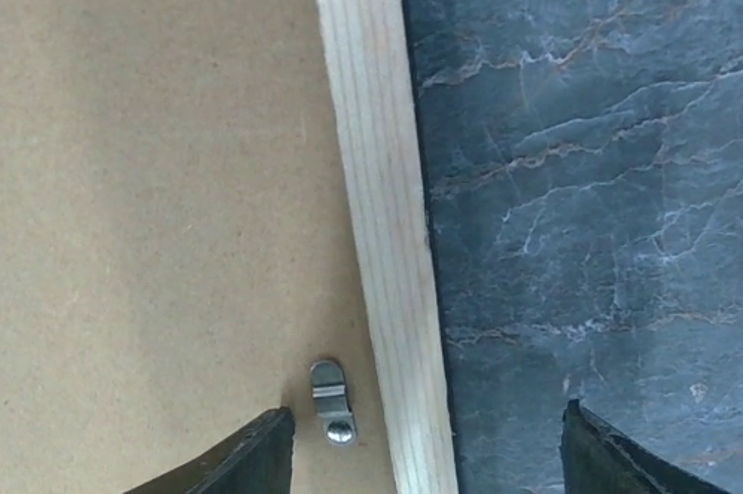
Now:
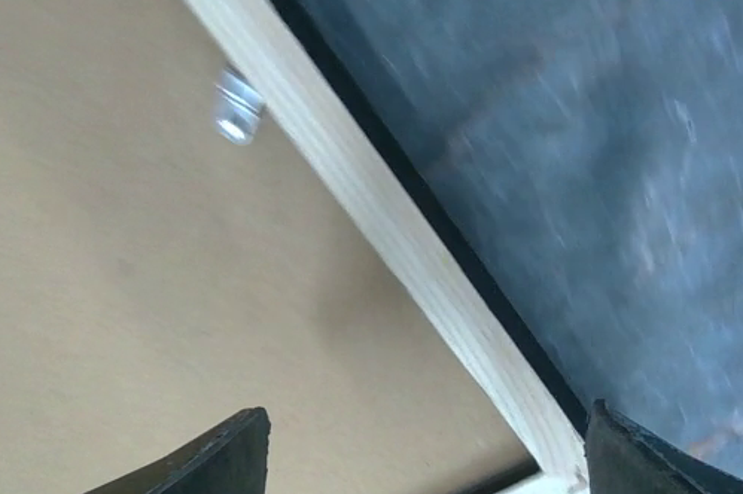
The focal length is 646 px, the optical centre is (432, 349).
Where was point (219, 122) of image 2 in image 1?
hidden
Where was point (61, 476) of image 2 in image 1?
out of view
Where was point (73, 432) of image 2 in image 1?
out of view
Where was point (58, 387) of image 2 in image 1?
out of view
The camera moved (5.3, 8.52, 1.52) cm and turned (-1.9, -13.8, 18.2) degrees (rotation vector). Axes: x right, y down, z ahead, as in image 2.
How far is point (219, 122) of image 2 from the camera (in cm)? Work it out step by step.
In image 1: hidden, so can't triangulate
Depth ≈ 16.1 cm
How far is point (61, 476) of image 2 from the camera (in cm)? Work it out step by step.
In image 1: out of view, so can't triangulate
Depth ≈ 22.3 cm
